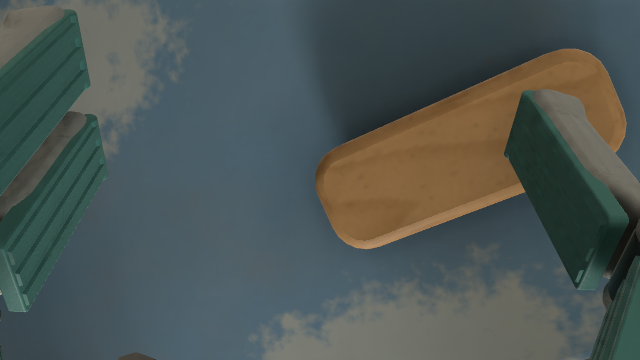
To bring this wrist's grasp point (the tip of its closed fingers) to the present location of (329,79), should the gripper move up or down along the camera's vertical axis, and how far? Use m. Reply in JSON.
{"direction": "up", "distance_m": 0.026}

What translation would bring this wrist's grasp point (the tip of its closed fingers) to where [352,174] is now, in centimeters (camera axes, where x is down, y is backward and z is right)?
(1.1, -5.1, 1.4)

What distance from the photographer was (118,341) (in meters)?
0.260

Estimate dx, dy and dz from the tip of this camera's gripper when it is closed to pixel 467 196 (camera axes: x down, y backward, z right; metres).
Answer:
(0.017, -0.043, 0.049)

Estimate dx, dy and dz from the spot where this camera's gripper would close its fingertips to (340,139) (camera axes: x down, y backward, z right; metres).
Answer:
(-0.003, -0.085, 0.011)

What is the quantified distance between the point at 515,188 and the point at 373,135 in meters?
0.046

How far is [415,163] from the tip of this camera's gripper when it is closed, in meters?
0.057

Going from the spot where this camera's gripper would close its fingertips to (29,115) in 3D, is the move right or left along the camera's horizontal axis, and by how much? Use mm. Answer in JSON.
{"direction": "left", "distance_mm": 50}

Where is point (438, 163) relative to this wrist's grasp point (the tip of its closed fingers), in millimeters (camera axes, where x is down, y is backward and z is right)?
(7, -43, 40)

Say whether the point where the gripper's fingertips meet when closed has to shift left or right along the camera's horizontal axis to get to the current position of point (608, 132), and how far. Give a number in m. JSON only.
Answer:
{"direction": "right", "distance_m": 0.086}

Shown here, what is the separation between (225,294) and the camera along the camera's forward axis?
0.242m

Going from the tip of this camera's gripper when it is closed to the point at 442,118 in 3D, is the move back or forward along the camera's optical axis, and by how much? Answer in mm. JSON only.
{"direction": "forward", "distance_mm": 41}

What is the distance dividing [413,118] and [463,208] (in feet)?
0.105

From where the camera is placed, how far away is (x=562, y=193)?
0.372 feet

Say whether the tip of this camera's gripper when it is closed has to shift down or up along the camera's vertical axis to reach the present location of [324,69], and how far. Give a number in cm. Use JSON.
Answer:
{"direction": "up", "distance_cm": 2.9}

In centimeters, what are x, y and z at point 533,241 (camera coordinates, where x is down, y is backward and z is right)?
(2.2, -20.5, 7.7)

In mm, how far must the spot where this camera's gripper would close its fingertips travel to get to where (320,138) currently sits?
87

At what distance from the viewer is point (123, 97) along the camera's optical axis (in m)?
0.238

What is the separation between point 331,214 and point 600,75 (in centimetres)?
9.0

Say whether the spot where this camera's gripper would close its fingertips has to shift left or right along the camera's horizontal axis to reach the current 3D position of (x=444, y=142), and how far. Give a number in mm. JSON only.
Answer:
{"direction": "right", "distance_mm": 42}
